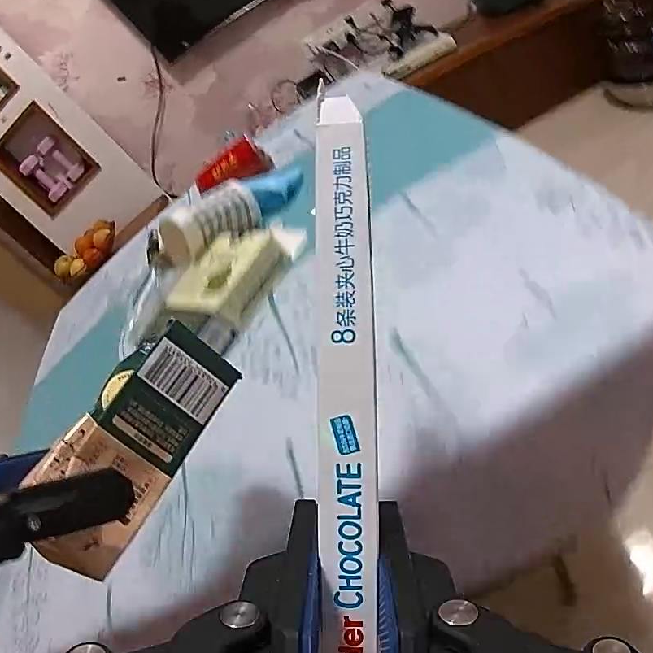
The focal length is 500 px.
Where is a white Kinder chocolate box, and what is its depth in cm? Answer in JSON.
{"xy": [345, 291], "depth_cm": 10.1}
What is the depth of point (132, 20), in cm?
122.8
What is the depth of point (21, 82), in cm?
121.0
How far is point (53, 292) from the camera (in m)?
2.869
